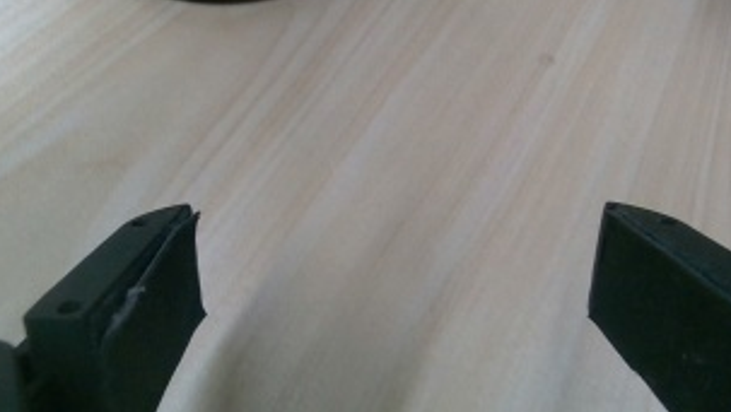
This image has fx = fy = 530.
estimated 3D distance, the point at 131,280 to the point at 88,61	0.114 m
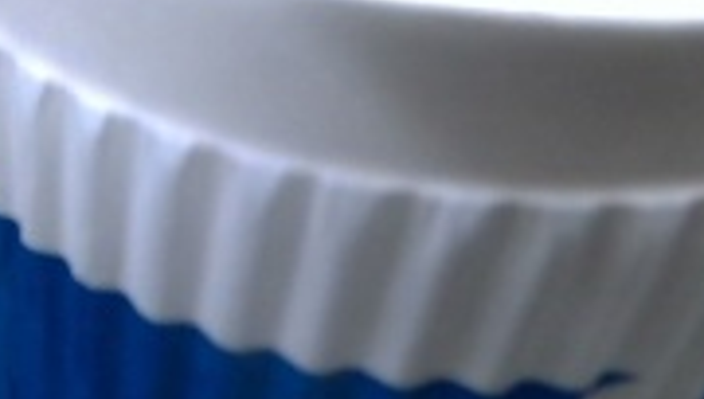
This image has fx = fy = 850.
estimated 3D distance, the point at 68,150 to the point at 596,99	0.027 m
